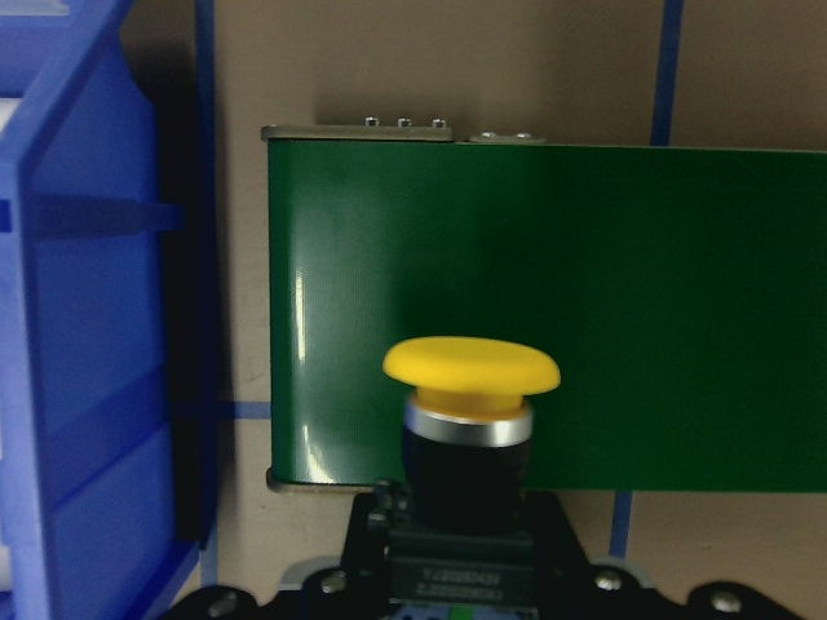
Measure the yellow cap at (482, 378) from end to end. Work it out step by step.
Actual size ≈ 4.0 cm
Opposite edges: (383, 364), (552, 389)
Size in the image = sqrt((552 - 383)^2 + (389 - 364)^2) = 171 px
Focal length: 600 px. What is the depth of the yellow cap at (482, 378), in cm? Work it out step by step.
Distance = focal length * actual size / size in the image = 600 * 4.0 / 171 = 14.0 cm
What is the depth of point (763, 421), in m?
0.234
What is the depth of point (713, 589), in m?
0.107
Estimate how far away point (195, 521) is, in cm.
30.2
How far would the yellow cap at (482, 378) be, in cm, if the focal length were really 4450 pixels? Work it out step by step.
Distance = focal length * actual size / size in the image = 4450 * 4.0 / 171 = 104.1 cm
